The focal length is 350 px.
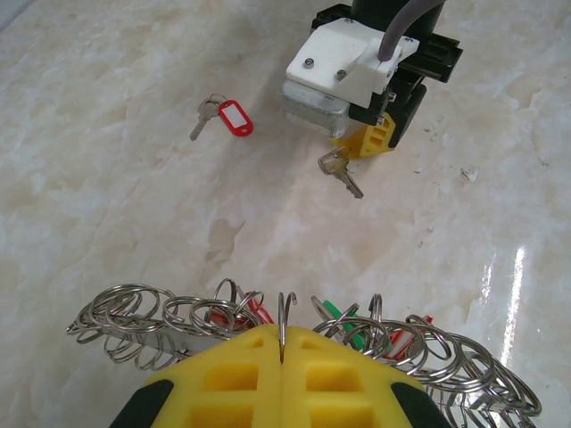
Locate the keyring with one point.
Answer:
(134, 316)

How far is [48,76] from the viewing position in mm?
416

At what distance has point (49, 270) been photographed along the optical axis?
0.986ft

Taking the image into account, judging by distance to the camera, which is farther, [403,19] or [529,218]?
[529,218]

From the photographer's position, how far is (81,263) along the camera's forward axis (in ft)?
0.98

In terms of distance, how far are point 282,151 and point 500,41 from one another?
0.842ft

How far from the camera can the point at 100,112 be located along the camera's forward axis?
14.88 inches

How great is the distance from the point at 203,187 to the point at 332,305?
0.15 m

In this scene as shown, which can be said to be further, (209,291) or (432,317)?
(209,291)

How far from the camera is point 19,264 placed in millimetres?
307

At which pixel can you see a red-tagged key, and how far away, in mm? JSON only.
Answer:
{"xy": [234, 117], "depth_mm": 348}

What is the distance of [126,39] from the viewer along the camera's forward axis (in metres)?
0.43

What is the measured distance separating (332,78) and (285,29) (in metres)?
0.26

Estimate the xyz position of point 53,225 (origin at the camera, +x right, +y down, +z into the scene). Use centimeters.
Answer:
(-20.9, 0.8, 32.1)

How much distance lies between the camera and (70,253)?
305mm

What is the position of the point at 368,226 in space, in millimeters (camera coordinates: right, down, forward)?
(72, 7, 285)

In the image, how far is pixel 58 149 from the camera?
1.186 feet

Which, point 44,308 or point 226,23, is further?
point 226,23

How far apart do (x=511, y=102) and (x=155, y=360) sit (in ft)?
1.23
